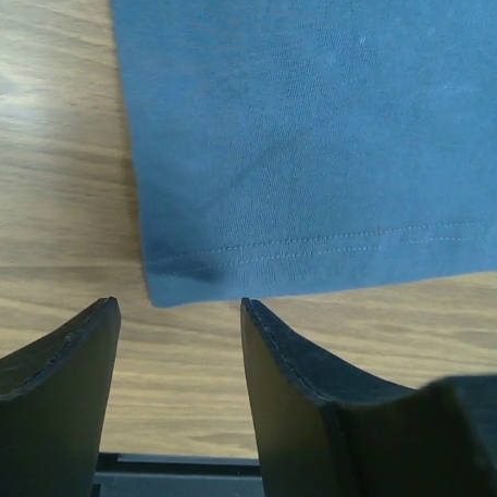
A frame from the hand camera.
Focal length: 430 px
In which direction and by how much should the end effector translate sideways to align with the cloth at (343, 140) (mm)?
For the cloth at (343, 140): 52mm to the right.
